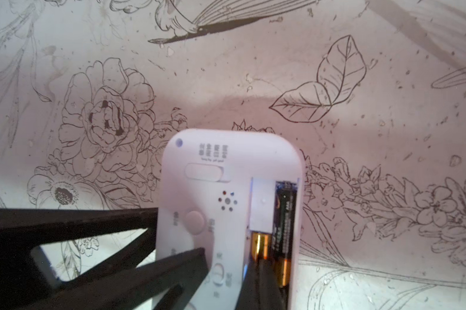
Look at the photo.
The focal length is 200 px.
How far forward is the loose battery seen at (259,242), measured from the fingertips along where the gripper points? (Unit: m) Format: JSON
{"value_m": 0.006}
